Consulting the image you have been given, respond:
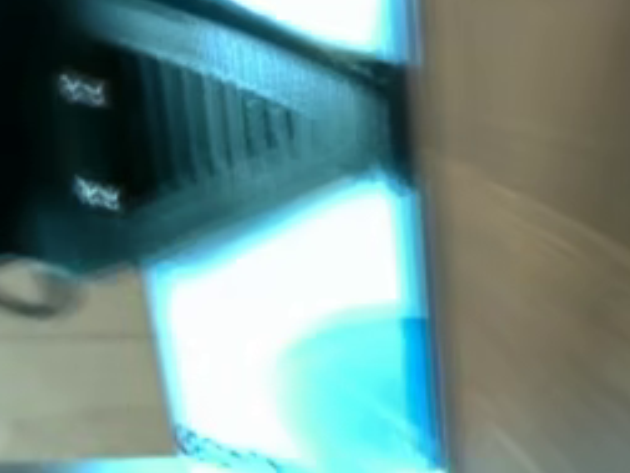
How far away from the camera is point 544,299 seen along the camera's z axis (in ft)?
1.58

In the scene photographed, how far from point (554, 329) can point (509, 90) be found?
0.17 meters

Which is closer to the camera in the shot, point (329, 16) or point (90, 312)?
point (329, 16)

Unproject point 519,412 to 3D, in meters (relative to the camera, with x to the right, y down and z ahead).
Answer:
(0.136, 0.117, 0.523)

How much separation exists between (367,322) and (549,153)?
1.103 feet

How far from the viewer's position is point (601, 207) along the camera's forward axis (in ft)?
1.34

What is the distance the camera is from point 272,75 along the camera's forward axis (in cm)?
13.8

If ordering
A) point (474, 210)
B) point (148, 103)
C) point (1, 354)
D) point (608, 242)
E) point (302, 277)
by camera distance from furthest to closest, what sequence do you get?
point (1, 354)
point (474, 210)
point (608, 242)
point (302, 277)
point (148, 103)

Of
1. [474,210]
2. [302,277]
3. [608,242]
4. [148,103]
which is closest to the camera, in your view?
[148,103]

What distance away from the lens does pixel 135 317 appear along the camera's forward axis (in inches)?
37.05

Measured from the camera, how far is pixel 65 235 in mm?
162

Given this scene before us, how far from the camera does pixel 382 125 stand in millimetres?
133

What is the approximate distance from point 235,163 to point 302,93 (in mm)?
18

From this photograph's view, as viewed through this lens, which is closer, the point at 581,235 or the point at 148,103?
the point at 148,103

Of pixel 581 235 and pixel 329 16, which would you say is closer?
pixel 329 16

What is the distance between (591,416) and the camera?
16.43 inches

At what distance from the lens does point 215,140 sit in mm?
146

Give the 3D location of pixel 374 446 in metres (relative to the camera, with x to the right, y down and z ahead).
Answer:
(0.013, 0.047, 0.175)

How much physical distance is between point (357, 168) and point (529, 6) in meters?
0.41

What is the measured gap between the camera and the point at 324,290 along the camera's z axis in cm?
17.2

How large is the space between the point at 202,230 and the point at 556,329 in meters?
0.36

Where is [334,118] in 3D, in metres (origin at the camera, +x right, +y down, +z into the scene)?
(0.004, -0.019, 0.135)

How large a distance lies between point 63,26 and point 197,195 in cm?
3.9
